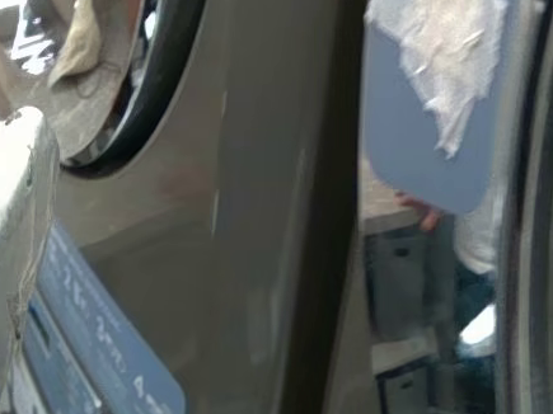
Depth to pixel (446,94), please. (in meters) 0.164m
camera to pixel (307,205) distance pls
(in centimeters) 39.8cm
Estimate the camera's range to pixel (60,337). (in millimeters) 694mm
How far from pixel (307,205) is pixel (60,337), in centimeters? 37.0cm
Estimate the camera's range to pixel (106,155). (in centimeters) 53.1cm
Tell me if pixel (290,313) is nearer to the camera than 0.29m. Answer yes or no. No
